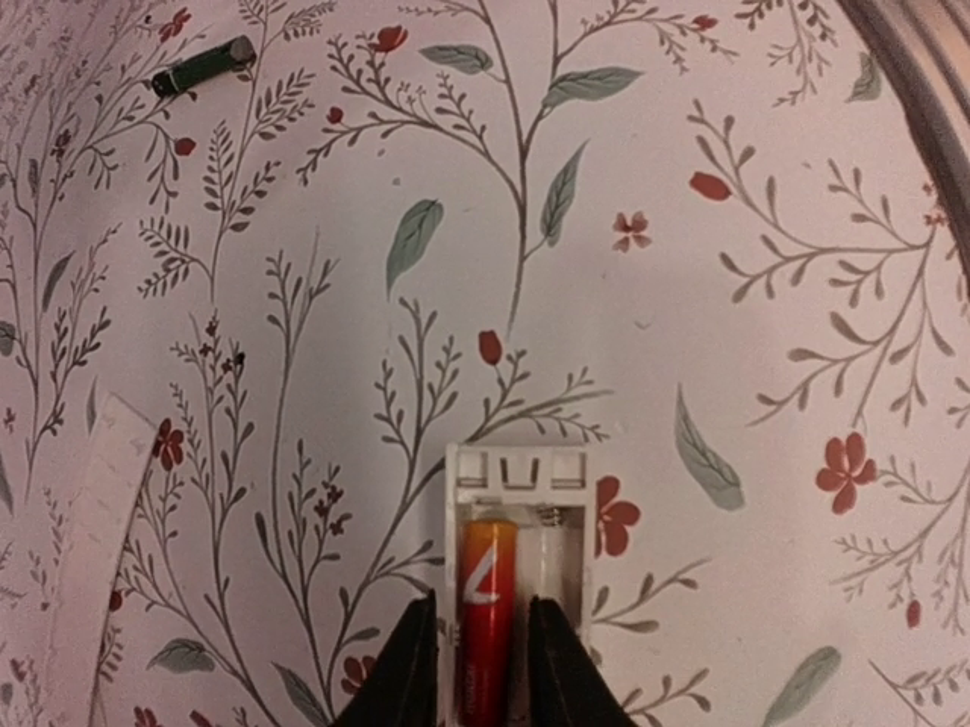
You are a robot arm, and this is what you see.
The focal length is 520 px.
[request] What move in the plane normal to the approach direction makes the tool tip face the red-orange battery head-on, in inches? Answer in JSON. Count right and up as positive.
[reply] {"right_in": 0.0, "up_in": 0.5}
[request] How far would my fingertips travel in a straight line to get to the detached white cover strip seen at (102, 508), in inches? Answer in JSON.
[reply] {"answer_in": 5.1}
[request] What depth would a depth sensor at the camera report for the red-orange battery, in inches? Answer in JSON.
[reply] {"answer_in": 3.5}
